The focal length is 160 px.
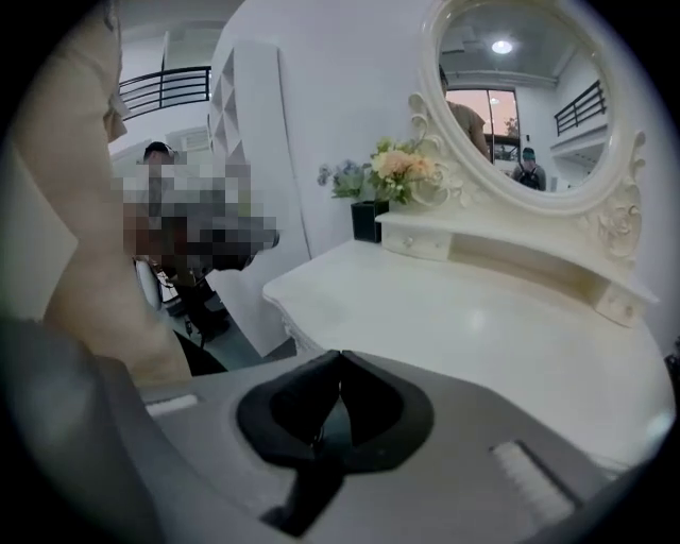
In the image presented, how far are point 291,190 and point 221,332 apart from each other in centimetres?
121.3

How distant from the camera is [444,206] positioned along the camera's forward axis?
0.380 m

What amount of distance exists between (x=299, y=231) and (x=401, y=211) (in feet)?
2.385

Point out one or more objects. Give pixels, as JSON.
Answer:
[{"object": "oval mirror", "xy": [520, 107]}]

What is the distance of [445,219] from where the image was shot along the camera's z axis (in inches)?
13.46

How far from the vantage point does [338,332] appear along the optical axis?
225 mm

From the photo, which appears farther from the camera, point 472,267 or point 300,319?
point 472,267

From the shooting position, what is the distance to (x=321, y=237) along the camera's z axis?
92.3 cm

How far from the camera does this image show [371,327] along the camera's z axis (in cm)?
22.4

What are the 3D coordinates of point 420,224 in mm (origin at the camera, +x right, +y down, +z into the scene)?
(180, -105, 332)

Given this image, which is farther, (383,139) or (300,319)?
(383,139)

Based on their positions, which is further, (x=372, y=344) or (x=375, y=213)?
(x=375, y=213)

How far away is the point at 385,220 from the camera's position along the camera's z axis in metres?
0.394

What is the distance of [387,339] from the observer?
0.203m

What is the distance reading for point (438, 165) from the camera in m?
0.334

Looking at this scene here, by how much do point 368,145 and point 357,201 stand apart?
0.204 m

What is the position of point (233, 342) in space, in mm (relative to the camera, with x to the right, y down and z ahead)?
(-800, 535, 1011)

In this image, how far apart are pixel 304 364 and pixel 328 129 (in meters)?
0.791
